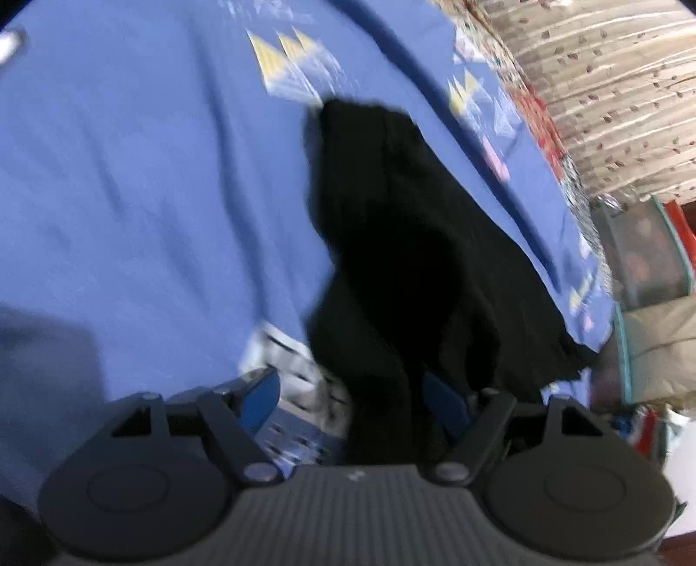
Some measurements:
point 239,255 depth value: 14.7 cm
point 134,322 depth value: 10.5 cm
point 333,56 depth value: 26.4 cm
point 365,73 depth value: 30.0 cm
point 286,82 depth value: 19.8 cm
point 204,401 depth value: 8.7 cm
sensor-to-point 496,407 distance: 8.2 cm
